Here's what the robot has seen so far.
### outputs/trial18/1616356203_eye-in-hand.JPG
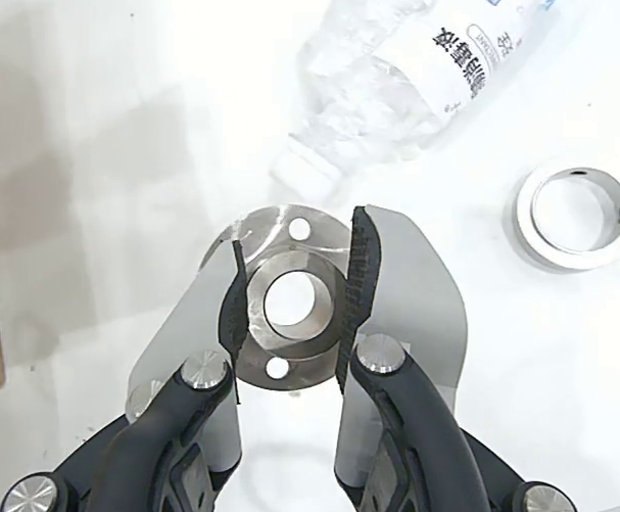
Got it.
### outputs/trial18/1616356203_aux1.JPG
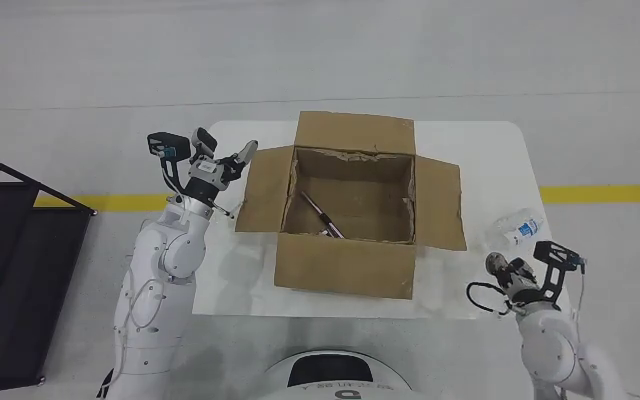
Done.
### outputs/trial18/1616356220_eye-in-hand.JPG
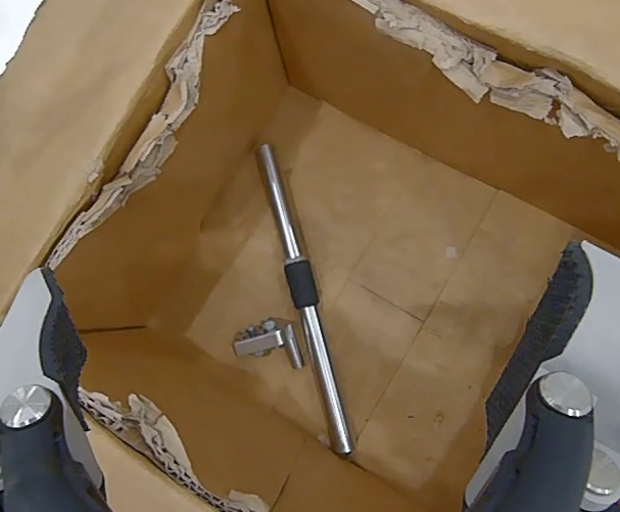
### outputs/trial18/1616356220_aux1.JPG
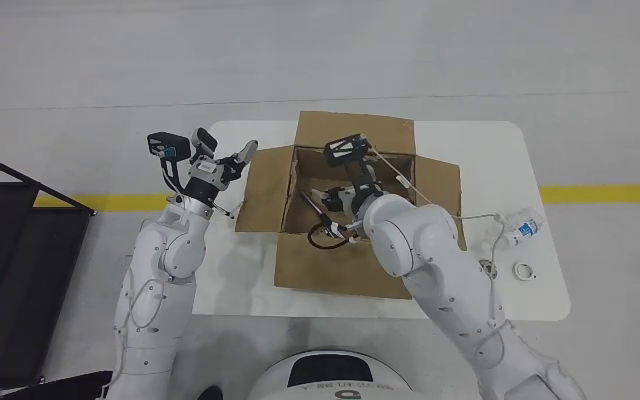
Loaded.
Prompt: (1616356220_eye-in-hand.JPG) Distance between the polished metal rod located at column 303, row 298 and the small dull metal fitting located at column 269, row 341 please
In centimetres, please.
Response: 4.0 cm

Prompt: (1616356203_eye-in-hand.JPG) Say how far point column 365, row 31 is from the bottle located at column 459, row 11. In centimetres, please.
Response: 4.2 cm

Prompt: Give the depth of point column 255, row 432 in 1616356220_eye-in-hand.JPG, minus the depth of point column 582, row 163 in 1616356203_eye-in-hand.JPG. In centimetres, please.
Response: 9.9 cm

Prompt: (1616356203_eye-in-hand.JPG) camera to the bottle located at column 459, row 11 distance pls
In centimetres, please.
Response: 18.1 cm

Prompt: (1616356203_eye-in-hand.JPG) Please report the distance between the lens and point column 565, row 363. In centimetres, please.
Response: 20.8 cm

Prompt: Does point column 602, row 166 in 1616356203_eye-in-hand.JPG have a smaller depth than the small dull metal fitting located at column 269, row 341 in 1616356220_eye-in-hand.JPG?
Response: yes

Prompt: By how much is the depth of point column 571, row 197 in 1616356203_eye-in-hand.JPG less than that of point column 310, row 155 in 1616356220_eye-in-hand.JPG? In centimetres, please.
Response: 16.3 cm

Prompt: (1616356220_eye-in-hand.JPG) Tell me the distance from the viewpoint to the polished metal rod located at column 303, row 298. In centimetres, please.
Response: 35.0 cm

